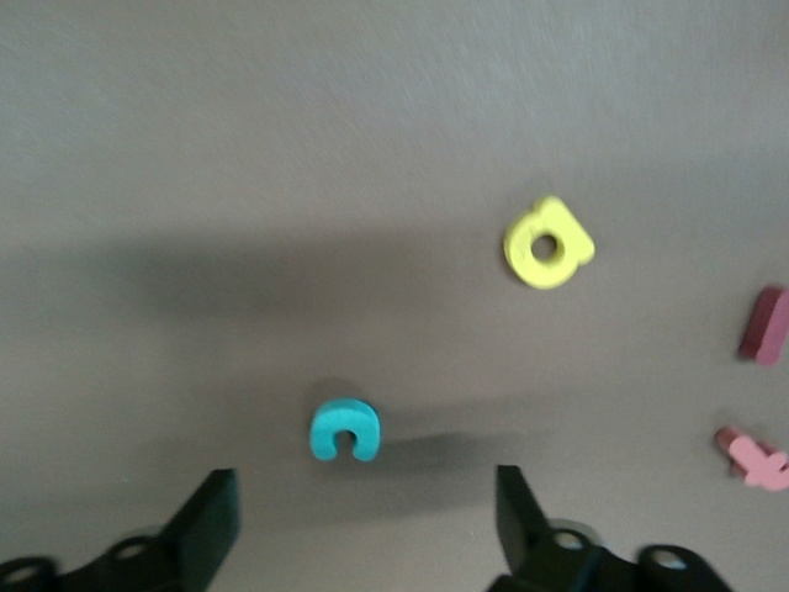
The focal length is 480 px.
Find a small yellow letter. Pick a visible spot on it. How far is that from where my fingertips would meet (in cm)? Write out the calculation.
Where the fingertips would meet: at (368, 482), depth ≈ 16.4 cm
Small yellow letter: at (549, 218), depth ≈ 15.1 cm
Ahead = object depth − fingertip depth = 15.1 − 16.4 = -1.3 cm
Right of the fingertips ≈ 5.8 cm
Down from the fingertips ≈ -8.8 cm
Straight-line distance = √(ahead² + right² + down²) = √((-1.3)² + 5.8² + (-8.8)²) = 10.6 cm
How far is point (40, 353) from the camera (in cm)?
16.2
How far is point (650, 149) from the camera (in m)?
0.15
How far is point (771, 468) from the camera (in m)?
0.18
